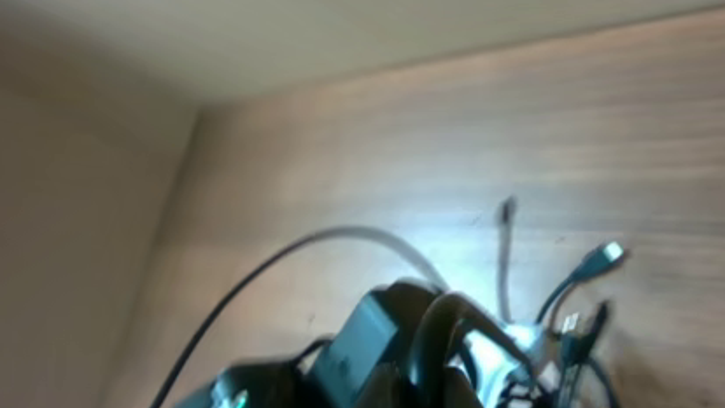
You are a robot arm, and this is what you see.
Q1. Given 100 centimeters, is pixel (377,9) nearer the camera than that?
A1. Yes.

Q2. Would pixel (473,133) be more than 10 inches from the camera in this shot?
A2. Yes.

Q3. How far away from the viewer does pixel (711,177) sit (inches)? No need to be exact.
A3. Around 19 inches.

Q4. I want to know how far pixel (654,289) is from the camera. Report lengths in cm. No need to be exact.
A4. Around 48 centimeters.

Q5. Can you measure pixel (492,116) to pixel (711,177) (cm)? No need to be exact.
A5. Around 26 centimeters.

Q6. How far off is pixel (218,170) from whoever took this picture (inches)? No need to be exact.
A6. Around 40 inches.

